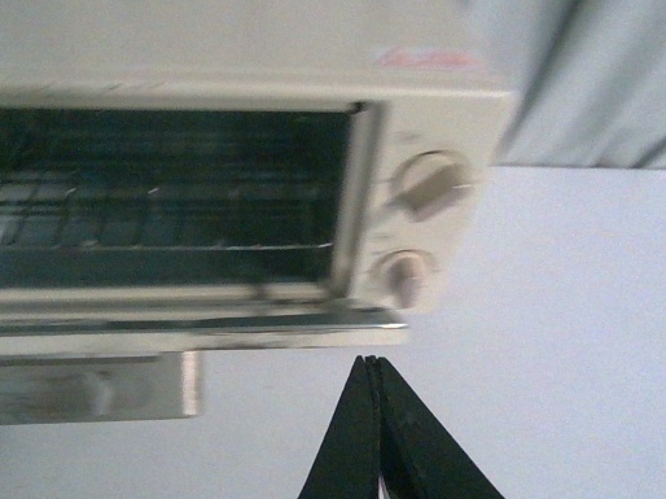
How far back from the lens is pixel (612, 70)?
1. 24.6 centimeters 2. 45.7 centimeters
2.
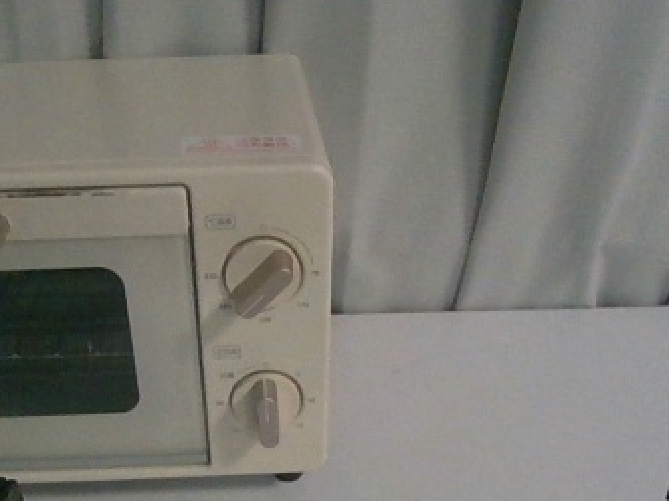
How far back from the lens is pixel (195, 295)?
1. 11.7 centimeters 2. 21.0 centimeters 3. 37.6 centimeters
3.
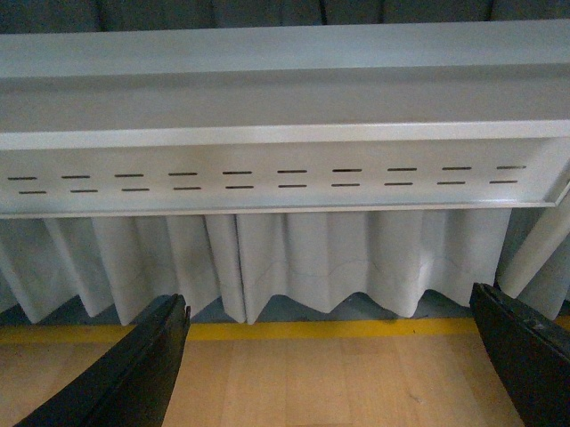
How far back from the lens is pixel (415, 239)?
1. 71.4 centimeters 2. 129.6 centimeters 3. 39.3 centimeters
1.
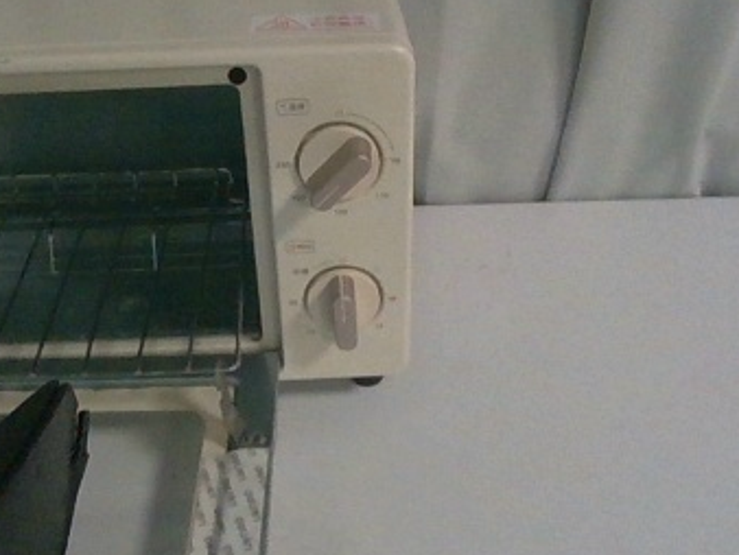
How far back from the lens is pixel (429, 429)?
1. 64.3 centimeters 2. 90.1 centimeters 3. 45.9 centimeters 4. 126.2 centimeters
3.
